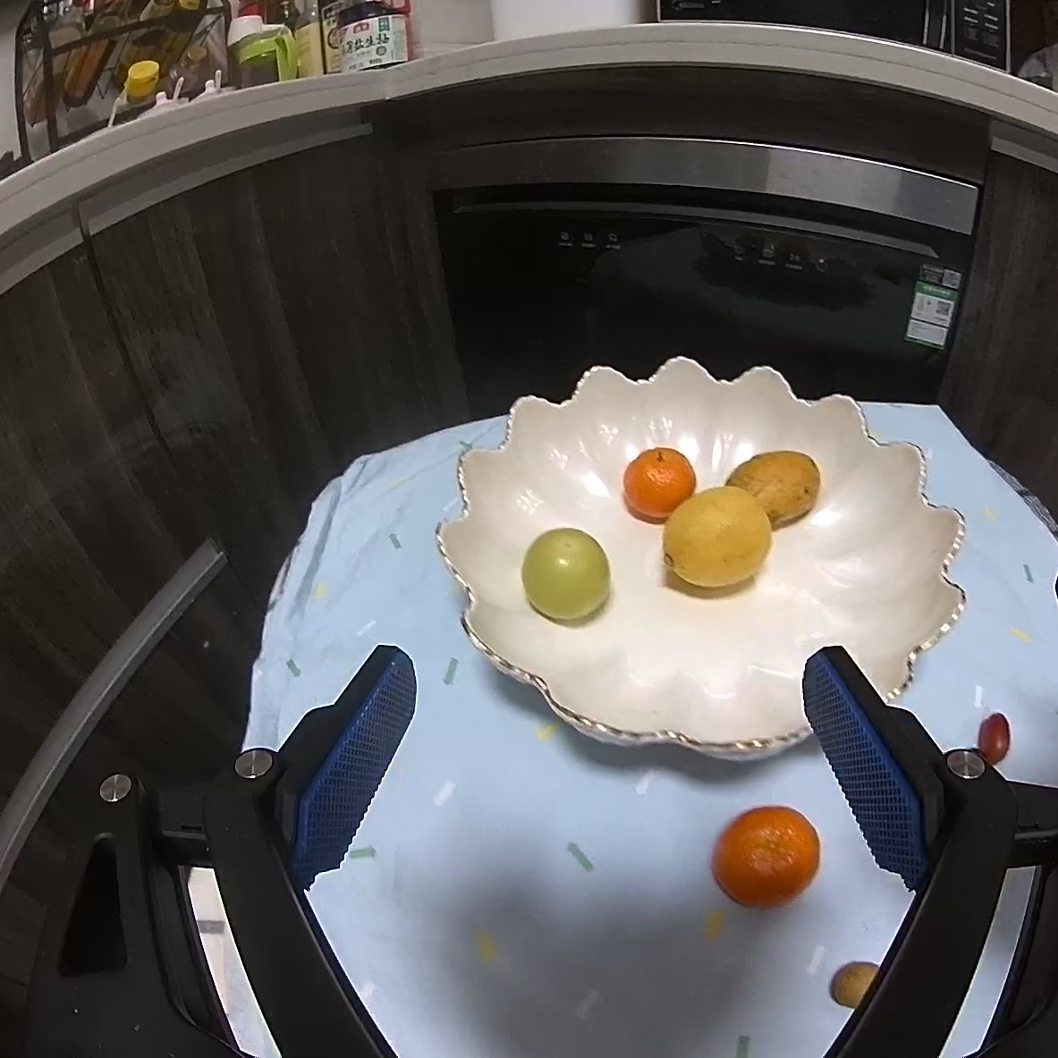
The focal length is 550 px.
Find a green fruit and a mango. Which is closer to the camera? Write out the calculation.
Green fruit: pixel (564, 573), depth ≈ 27.6 cm
Mango: pixel (774, 486), depth ≈ 33.2 cm
Compare the depths: 27.6 < 33.2
Answer: green fruit
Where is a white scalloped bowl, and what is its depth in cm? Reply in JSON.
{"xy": [876, 630], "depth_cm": 26.8}
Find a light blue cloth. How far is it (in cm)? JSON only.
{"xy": [402, 540], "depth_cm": 35.3}
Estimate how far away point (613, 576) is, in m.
0.324
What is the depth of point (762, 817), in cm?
19.1
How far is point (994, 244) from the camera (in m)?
0.382
